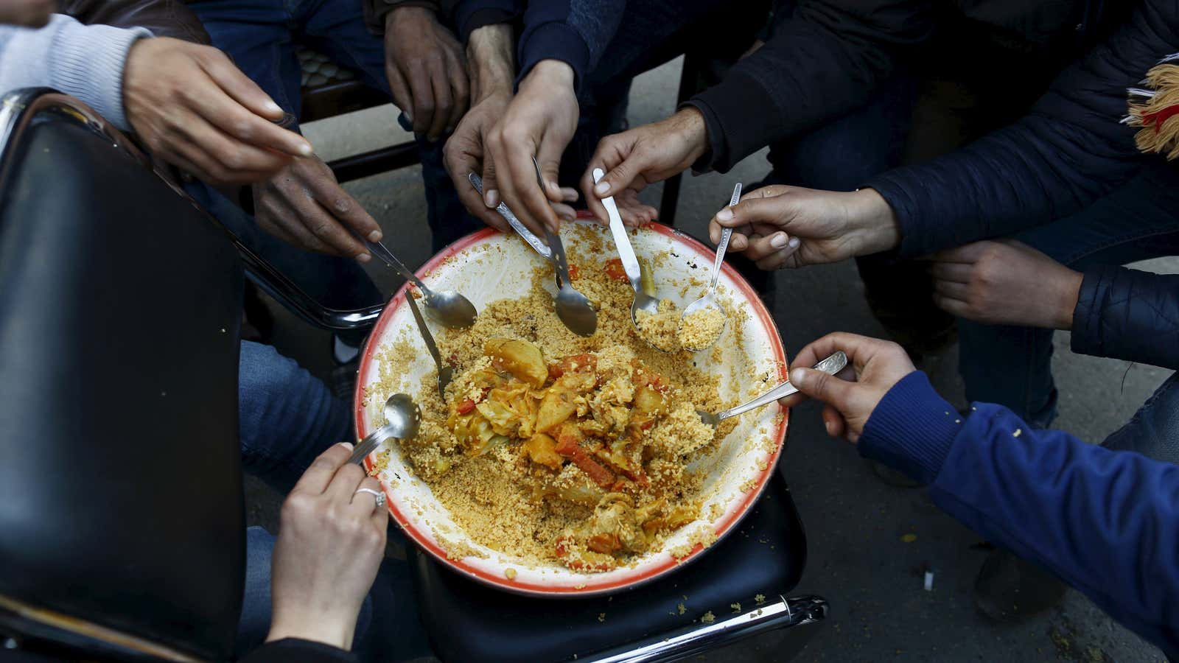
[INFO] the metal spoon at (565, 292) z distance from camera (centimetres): 83.4
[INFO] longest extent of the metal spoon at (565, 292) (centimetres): 19.6
